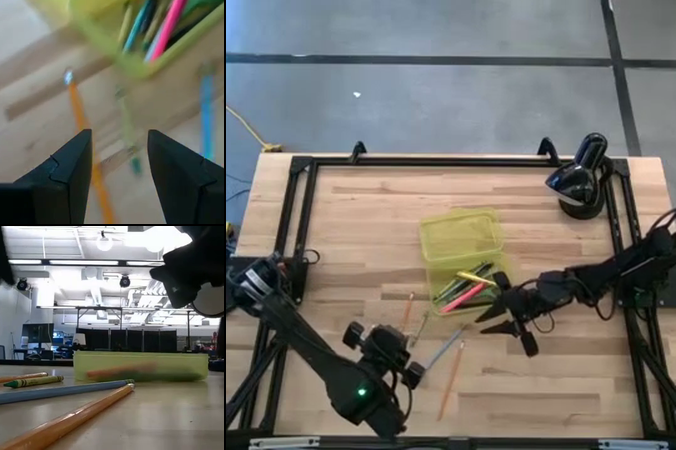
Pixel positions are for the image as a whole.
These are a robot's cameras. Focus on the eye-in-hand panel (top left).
| sideways alignment to the blue pencil located at (208, 114) | Right 9.4 cm |
| side shift to align with the orange pencil located at (81, 118) | Left 3.2 cm |
| hand move to the box located at (86, 5) | Left 3.2 cm, then up 7.5 cm, then forward 22.0 cm |
| tool tip to the green crayon located at (127, 132) | 10.9 cm |
